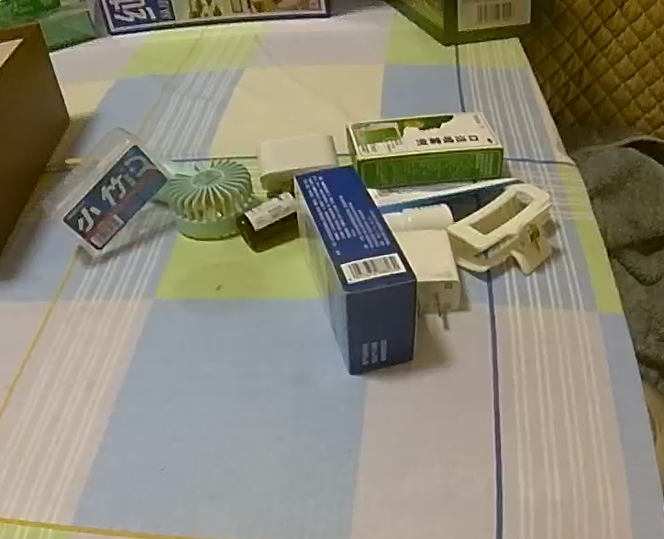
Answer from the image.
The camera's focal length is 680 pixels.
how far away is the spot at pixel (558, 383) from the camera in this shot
About 382 millimeters.
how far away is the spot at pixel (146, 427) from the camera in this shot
About 372 millimeters.
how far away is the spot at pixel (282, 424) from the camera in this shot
About 369 millimeters.
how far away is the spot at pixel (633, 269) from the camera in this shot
About 819 millimeters.
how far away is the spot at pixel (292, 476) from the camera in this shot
About 344 millimeters.
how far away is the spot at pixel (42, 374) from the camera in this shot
About 407 millimeters.
